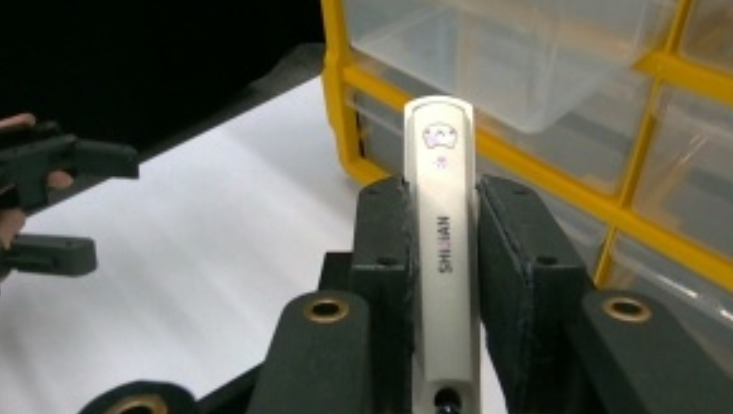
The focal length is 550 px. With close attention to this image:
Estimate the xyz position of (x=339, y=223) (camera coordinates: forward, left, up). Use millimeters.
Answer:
(483, 22, -14)

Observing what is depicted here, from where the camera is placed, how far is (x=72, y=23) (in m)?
1.29

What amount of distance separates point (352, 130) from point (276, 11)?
1.30 m

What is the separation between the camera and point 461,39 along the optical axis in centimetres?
20.7

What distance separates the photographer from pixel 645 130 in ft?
0.86

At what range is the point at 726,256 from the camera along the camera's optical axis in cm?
26.2

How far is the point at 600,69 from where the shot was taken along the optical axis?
0.21m

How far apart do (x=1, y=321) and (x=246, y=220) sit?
0.20 metres

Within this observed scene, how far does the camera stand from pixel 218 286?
0.45 metres

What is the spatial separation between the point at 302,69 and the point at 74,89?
2.285 ft

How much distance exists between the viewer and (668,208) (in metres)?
0.28

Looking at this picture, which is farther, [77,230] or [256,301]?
[77,230]

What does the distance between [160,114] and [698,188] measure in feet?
5.02

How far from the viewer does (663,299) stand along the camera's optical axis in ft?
1.02

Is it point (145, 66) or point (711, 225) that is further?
point (145, 66)

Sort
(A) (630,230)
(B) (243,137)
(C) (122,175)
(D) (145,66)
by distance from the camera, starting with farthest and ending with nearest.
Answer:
(D) (145,66) > (B) (243,137) > (C) (122,175) > (A) (630,230)

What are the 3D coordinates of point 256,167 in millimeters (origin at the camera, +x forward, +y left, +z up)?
(551, 108, 39)

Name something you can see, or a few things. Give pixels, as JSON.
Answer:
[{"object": "slim silver nail clipper", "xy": [441, 172]}]
